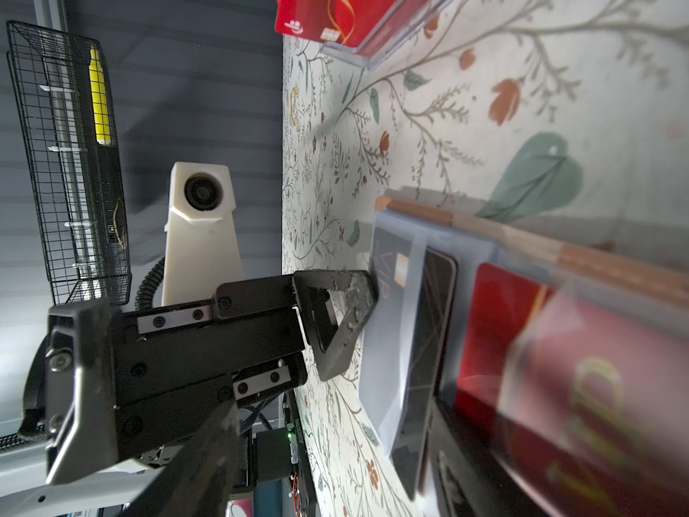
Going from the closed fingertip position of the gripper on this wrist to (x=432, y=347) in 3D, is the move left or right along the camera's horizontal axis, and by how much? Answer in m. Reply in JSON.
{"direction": "right", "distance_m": 0.034}

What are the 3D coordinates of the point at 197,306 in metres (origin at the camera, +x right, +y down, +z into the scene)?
(-0.090, 0.027, 0.174)

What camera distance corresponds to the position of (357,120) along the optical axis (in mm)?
194

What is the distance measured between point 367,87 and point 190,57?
53.4cm

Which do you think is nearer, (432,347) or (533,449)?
(533,449)

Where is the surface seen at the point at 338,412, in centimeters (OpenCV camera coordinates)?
(-0.6, 12.5, 25.5)

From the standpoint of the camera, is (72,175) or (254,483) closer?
(254,483)

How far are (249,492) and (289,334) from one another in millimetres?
356

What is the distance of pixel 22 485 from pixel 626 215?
429 millimetres

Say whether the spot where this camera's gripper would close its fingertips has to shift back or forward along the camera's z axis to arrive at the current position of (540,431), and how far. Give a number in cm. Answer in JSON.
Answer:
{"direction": "back", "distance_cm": 2.7}

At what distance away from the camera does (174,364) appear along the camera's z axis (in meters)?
0.150

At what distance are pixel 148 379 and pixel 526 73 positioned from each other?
189mm

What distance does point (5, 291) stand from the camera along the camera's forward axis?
0.518m

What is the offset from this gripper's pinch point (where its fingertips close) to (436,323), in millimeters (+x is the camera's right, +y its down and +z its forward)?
(34, -29, 1)

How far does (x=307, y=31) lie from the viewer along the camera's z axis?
0.461 ft

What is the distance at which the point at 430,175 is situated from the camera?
4.73 inches

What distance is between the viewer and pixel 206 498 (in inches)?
2.44

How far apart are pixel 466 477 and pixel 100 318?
10.4 cm

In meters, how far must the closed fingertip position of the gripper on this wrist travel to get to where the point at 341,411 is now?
0.169

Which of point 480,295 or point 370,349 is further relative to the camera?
point 370,349

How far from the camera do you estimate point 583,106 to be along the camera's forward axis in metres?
0.066

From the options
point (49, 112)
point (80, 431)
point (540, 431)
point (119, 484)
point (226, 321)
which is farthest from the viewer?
point (49, 112)

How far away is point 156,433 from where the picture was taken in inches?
5.13

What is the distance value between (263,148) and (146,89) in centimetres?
22.8

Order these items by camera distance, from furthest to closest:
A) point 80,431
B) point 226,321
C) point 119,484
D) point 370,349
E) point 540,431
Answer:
1. point 119,484
2. point 226,321
3. point 370,349
4. point 80,431
5. point 540,431

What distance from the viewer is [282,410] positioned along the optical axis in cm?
53.8

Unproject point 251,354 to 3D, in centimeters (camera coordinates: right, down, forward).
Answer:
(-5.6, 5.3, 17.1)
